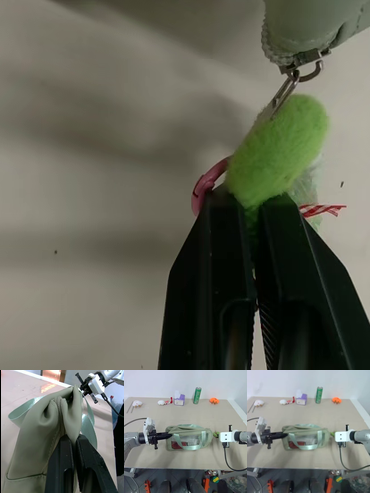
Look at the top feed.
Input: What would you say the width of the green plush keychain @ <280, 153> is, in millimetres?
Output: 15 millimetres.
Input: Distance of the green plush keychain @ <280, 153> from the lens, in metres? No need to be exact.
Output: 0.08 metres.
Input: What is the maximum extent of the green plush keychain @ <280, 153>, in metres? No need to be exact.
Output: 0.03 metres.
